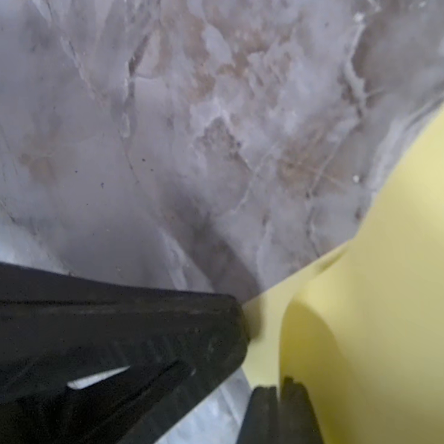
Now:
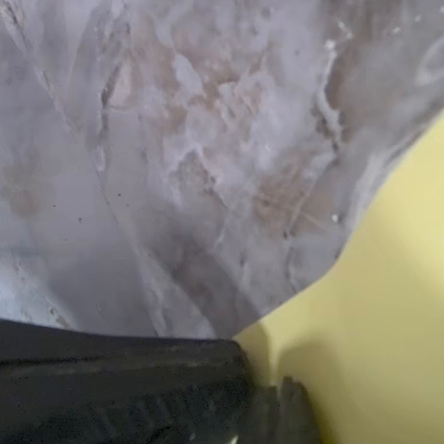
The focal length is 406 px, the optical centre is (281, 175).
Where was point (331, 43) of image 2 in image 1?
[360, 16]
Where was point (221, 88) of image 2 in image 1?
[250, 58]
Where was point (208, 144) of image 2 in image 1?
[235, 111]
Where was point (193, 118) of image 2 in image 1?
[221, 86]
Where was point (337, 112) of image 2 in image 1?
[362, 80]
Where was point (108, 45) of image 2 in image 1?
[137, 16]
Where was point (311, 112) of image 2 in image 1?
[337, 80]
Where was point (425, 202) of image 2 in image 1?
[442, 162]
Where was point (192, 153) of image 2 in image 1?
[219, 120]
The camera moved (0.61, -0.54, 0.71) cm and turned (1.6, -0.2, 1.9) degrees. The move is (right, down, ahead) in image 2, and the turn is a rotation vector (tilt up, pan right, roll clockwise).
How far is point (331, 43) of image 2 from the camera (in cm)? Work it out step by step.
Same point in image 1: (360, 16)
Lens distortion: small, but non-square pixels can throw off triangulation
Depth ≈ 7.8 cm
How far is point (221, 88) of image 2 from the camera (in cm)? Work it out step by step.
Same point in image 1: (250, 58)
Lens distortion: small, but non-square pixels can throw off triangulation
Depth ≈ 9.8 cm
